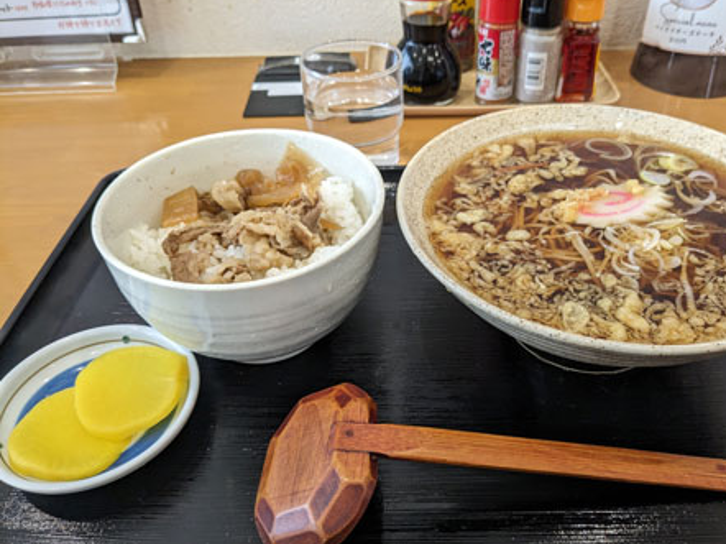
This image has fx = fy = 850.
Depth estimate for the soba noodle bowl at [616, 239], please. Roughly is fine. ~45 centimeters
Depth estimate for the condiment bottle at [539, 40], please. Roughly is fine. ~63 centimeters
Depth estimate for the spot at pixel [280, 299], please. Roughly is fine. ~39 centimeters
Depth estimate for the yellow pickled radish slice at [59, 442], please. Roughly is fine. ~38 centimeters
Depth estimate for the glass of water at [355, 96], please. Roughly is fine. ~62 centimeters
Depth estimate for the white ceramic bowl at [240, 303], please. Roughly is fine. ~38 centimeters
